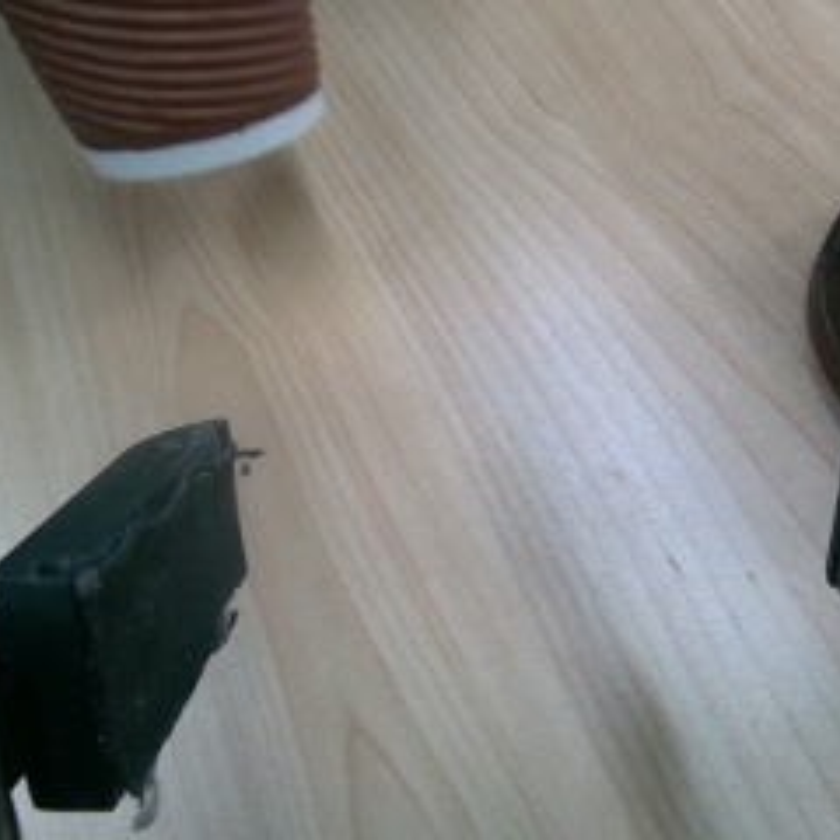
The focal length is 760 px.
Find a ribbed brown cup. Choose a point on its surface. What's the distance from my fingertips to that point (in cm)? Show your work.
Where the fingertips would meet: pixel (534, 463), depth ≈ 11.2 cm
Ribbed brown cup: pixel (162, 71), depth ≈ 16.0 cm
Ahead = object depth − fingertip depth = 16.0 − 11.2 = 4.8 cm
Right of the fingertips ≈ -7.5 cm
Down from the fingertips ≈ -8.0 cm
Distance = √(ahead² + right² + down²) = √(4.8² + (-7.5)² + (-8.0)²) = 12.0 cm
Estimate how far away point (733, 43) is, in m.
0.251
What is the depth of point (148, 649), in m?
0.073
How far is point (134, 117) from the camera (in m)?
0.164
